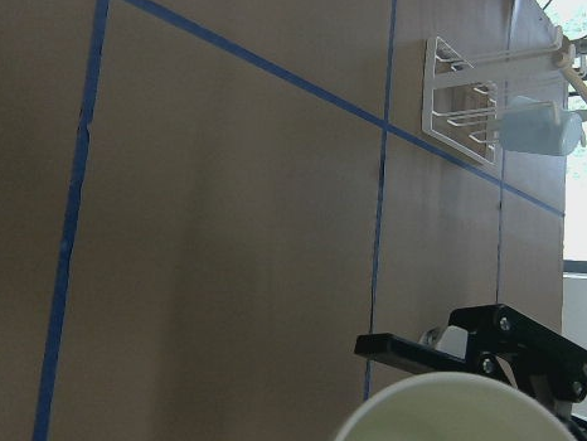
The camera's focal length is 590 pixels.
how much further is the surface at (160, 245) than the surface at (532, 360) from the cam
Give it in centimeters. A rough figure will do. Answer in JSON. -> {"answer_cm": 20}
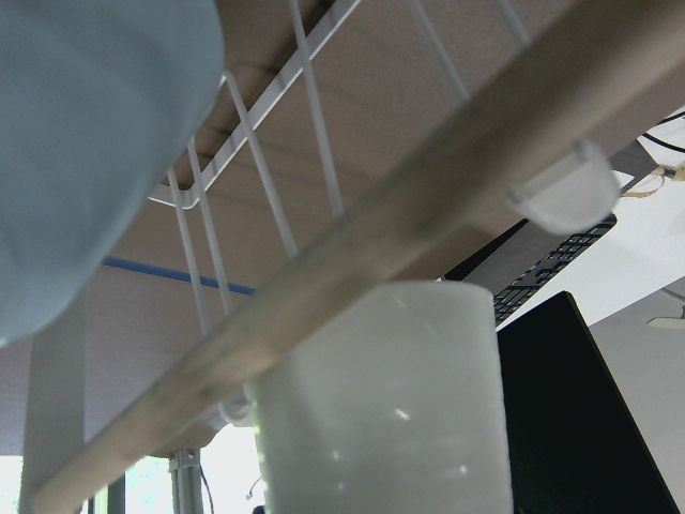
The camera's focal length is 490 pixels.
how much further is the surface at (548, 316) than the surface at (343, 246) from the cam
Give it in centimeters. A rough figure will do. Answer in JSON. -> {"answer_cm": 41}
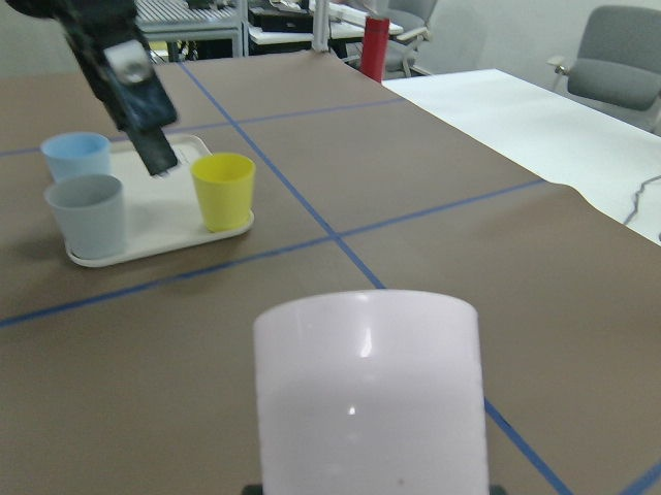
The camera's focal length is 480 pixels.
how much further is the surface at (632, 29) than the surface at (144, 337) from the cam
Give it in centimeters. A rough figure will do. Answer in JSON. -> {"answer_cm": 172}
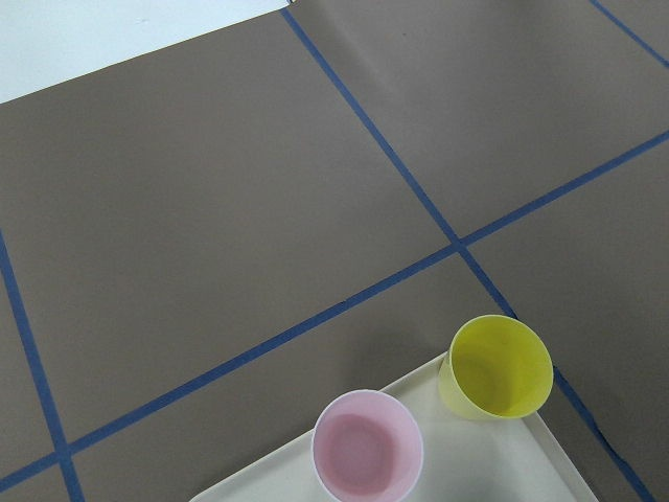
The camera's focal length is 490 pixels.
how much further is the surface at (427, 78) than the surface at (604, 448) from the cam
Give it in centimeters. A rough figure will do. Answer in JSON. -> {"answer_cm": 18}
